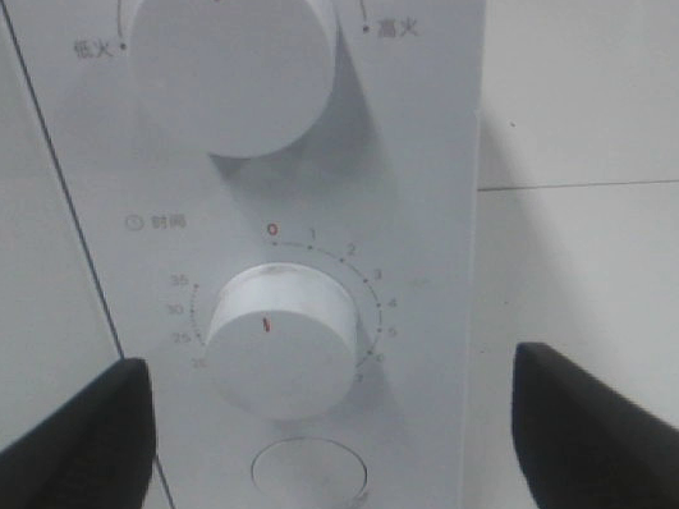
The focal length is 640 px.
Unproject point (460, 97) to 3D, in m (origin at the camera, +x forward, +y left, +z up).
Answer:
(0.128, -0.024, 0.031)

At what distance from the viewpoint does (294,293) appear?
0.144m

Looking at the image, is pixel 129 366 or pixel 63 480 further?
pixel 129 366

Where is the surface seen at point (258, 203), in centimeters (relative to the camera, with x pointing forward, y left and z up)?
(14.1, 1.8, 1.1)

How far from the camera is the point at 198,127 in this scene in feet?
0.377

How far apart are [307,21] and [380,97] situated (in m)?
0.028

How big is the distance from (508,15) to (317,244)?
688 mm

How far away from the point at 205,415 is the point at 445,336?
7.1 cm

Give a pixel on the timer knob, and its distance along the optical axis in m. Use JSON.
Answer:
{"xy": [285, 344], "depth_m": 0.144}

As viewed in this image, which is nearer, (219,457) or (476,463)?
(219,457)

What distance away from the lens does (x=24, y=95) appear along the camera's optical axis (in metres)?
0.127

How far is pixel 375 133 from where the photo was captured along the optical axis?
0.132 meters

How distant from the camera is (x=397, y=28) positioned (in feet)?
0.392

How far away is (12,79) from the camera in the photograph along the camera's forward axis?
0.409ft

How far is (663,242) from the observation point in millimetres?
371

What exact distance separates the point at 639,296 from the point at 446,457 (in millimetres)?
189

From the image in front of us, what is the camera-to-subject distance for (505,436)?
265 millimetres

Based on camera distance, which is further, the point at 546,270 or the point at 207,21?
the point at 546,270
